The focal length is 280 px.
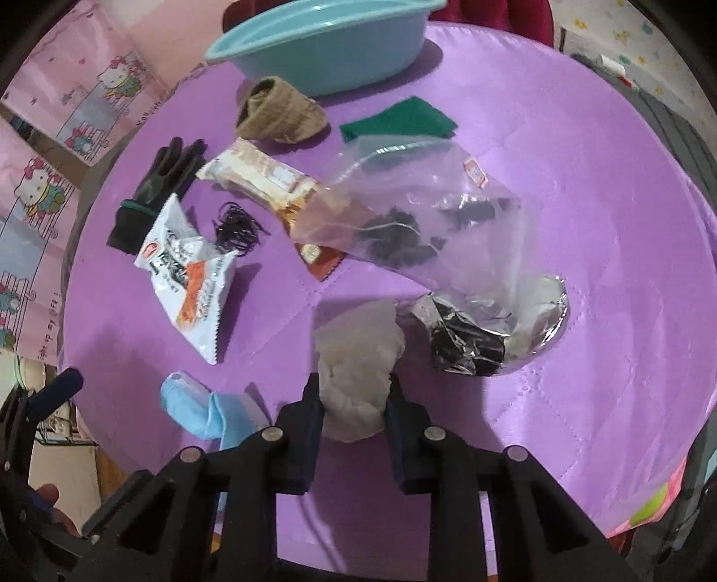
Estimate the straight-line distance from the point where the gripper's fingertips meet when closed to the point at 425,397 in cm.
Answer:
3.7

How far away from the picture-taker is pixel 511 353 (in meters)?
0.098

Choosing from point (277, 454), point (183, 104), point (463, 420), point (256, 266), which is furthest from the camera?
point (183, 104)

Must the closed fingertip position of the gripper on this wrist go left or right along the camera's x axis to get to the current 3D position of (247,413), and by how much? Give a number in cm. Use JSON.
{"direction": "left", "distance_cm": 5.5}

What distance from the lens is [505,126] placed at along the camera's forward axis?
0.164 metres

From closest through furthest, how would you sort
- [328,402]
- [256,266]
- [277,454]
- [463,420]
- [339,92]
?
1. [277,454]
2. [328,402]
3. [463,420]
4. [256,266]
5. [339,92]

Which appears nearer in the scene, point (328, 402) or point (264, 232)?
point (328, 402)

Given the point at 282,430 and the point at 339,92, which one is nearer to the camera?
the point at 282,430

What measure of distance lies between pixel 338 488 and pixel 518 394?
10.9 centimetres

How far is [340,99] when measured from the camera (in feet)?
0.700

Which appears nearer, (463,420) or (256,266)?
(463,420)

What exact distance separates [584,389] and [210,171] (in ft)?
0.981

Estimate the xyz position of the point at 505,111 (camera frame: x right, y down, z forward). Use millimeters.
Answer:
(134, -177, 168)

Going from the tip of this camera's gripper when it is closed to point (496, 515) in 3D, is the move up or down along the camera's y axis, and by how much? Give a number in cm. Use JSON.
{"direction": "down", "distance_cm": 2.3}

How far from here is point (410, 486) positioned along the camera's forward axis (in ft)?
0.214

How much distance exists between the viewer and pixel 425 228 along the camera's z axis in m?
0.114

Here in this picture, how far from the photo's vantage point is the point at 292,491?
0.214ft

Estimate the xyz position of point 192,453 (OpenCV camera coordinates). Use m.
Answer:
(-0.048, 0.043, 0.064)

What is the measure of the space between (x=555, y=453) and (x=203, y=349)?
0.715 ft

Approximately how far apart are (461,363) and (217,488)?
0.103 metres

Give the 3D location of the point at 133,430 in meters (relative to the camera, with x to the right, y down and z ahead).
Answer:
(-0.193, 0.105, 0.167)

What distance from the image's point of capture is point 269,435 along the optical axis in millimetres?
77

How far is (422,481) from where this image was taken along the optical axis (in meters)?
0.065

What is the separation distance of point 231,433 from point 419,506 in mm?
103

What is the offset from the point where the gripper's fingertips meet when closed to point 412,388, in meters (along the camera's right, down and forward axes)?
(0.029, 0.004, 0.006)

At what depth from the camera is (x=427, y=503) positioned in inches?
4.59

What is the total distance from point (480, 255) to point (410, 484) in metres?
0.089
